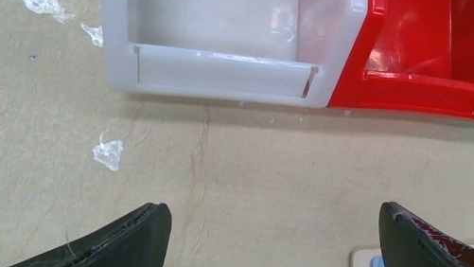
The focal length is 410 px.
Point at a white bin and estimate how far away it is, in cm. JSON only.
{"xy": [233, 23], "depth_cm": 25.4}
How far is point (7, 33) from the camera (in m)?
0.22
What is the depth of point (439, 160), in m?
0.30
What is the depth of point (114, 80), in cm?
20.1
